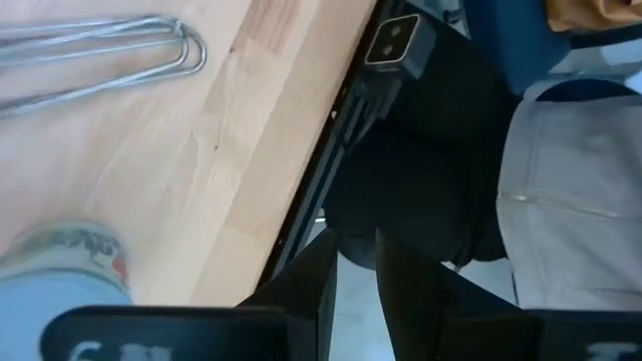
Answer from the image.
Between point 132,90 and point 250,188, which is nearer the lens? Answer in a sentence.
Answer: The nearer one is point 132,90.
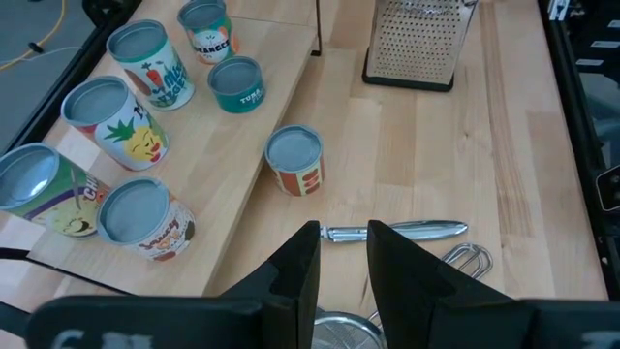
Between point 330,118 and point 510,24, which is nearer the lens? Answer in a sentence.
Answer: The nearer one is point 330,118.
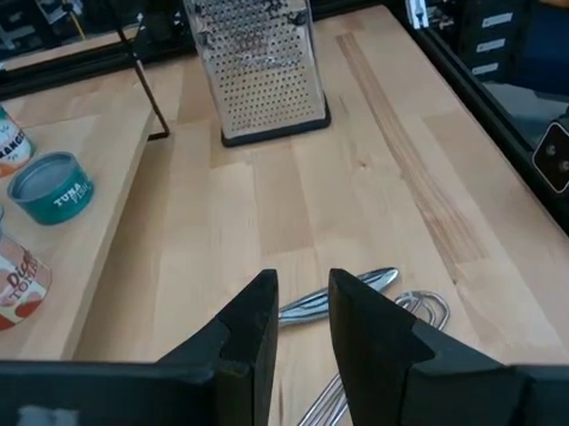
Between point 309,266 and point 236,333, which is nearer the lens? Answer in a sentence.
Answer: The nearer one is point 236,333.
